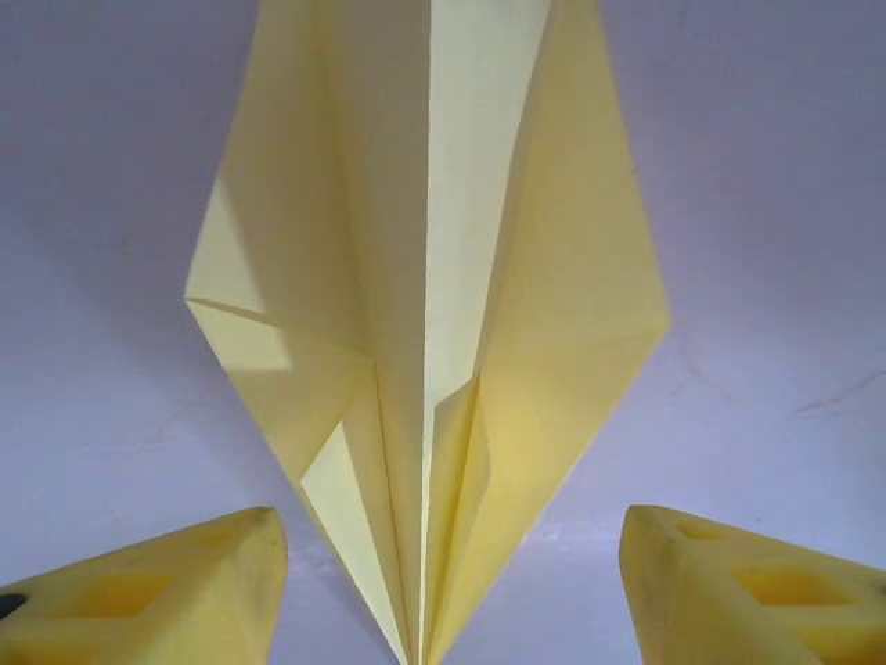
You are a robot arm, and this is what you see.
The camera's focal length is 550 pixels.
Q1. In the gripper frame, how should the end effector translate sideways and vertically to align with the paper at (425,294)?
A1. left: 0.2 inches and up: 1.1 inches

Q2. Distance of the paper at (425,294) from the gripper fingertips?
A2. 2.0 inches

